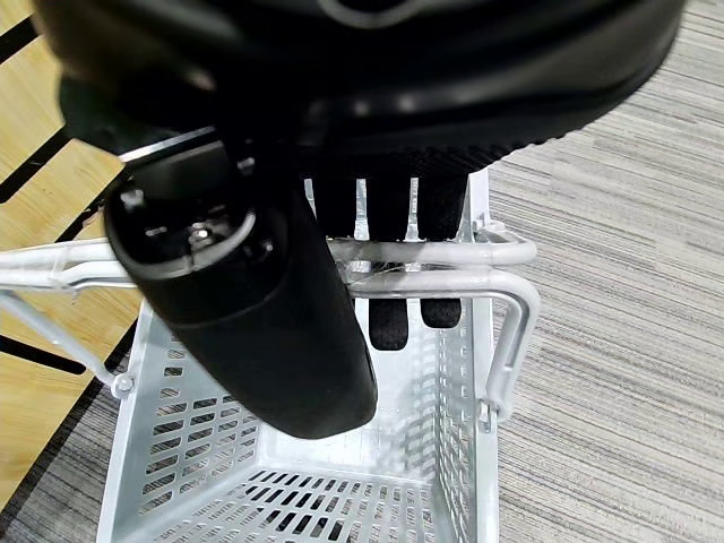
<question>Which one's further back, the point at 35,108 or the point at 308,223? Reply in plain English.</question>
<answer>Checking the point at 35,108 against the point at 308,223, the farther from the camera turns out to be the point at 35,108.</answer>
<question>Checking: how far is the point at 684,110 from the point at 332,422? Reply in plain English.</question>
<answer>The vector from the point at 684,110 to the point at 332,422 has a length of 130.4 cm.</answer>
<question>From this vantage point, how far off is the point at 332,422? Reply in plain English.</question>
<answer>The range from the camera to the point at 332,422 is 9.4 cm.</answer>
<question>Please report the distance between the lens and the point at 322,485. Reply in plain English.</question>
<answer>In this image, the depth of the point at 322,485 is roughly 35.1 cm.</answer>
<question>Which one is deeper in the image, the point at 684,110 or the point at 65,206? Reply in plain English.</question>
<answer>For the point at 65,206 versus the point at 684,110, the deeper object is the point at 684,110.</answer>
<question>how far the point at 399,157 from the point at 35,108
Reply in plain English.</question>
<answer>The estimated distance from the point at 35,108 to the point at 399,157 is 45.5 cm.</answer>
